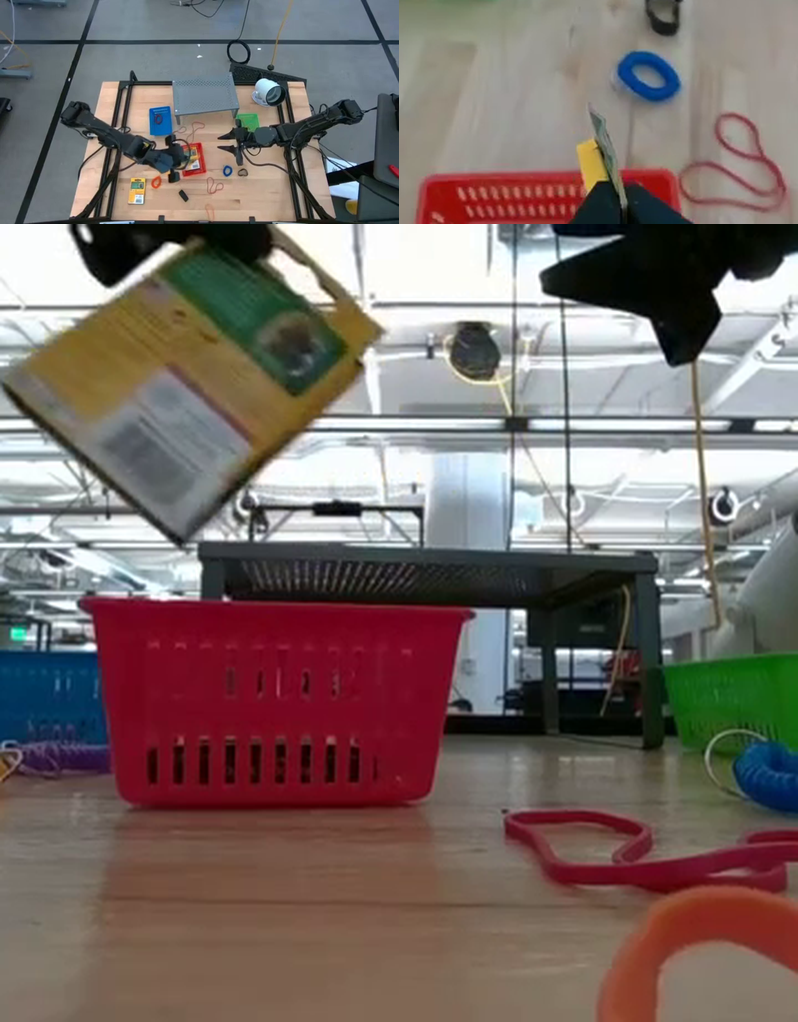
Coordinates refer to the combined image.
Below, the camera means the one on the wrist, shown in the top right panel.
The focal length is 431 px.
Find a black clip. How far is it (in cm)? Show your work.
Location: (663, 8)
Edges: (646, 10), (679, 10)
Apparent size = 679 − 646 = 33 px
True size ≈ 3.0 cm
Depth = focal length × true size / apparent size = 431 × 3.0 / 33 = 39.2 cm
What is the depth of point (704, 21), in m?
0.393
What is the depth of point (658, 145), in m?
0.331
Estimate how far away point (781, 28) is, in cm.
38.8
